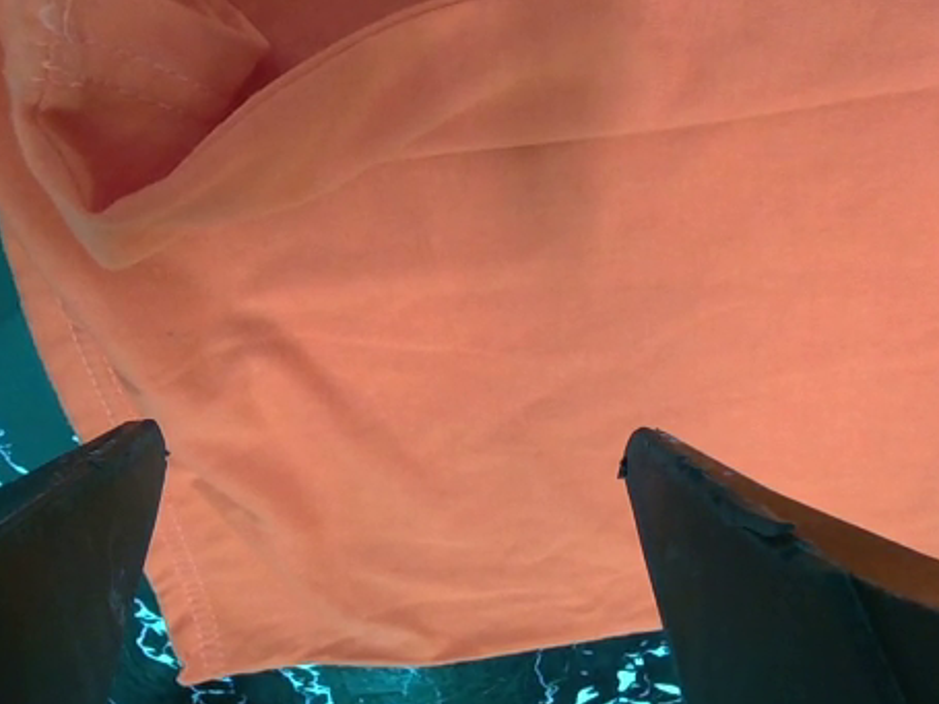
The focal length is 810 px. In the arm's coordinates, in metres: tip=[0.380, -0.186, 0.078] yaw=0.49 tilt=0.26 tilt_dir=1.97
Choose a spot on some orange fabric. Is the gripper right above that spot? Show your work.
Orange fabric: at (415, 162)
Going straight down, the gripper lands at: (394, 264)
Offset right in the picture ~ 0.005 m
Offset up in the picture ~ 0.027 m
Picture right, in the arm's axes = (cos(yaw), sin(yaw)) = (cos(0.49), sin(0.49)) = (0.882, 0.471)
Picture up, in the arm's axes = (-sin(yaw), cos(yaw)) = (-0.471, 0.882)
Move = offset right * picture right + offset up * picture up = 0.005 * (0.882, 0.471) + 0.027 * (-0.471, 0.882) = (-0.008, 0.026) m
New position = tip + move = (0.380, -0.186) + (-0.008, 0.026) = (0.372, -0.160) m
Distance to move = sqrt((-0.008)**2 + 0.026**2) = 0.027 m
Lined up (within 0.02 m)? 0.027 >= 0.02, so no
